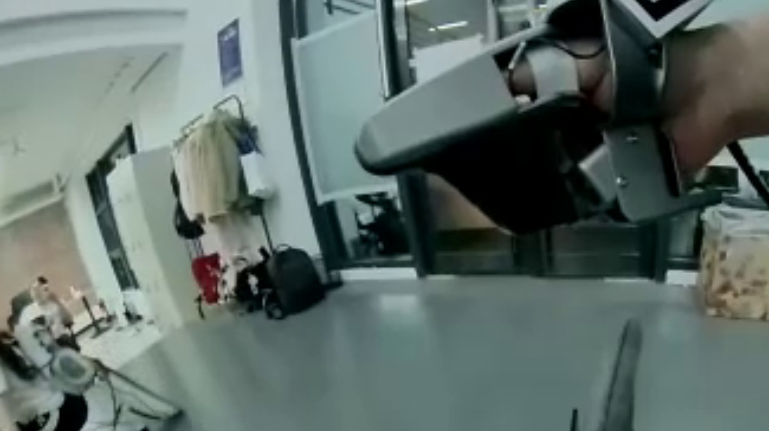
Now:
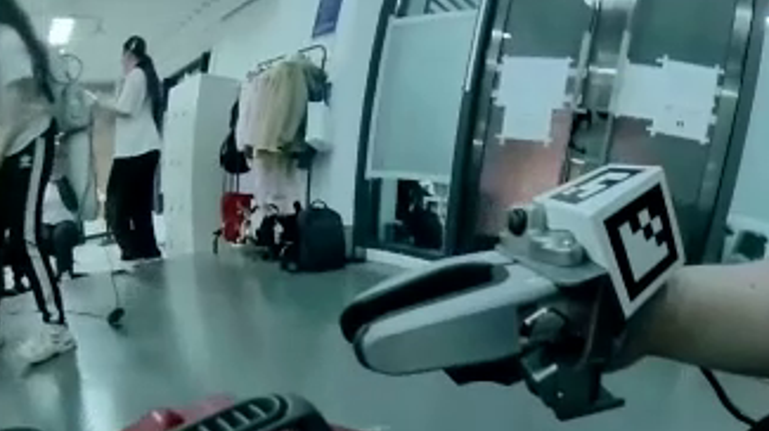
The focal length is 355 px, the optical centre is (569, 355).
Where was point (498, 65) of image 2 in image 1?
[410, 61]
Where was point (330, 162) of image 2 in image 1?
[279, 203]
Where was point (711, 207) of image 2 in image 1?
hidden
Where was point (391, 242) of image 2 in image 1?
[362, 257]
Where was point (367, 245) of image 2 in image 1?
[340, 266]
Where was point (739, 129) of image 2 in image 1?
hidden
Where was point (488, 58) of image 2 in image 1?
[399, 56]
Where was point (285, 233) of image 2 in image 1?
[260, 282]
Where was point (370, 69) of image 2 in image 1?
[289, 99]
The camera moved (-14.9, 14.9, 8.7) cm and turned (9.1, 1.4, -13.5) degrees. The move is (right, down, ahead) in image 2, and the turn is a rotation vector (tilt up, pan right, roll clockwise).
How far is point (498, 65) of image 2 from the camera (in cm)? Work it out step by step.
Same point in image 1: (410, 61)
Lens distortion: too large to triangulate
Estimated depth ≈ 187.8 cm
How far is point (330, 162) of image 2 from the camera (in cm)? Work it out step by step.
Same point in image 1: (279, 203)
Lens distortion: too large to triangulate
Estimated depth ≈ 213.4 cm
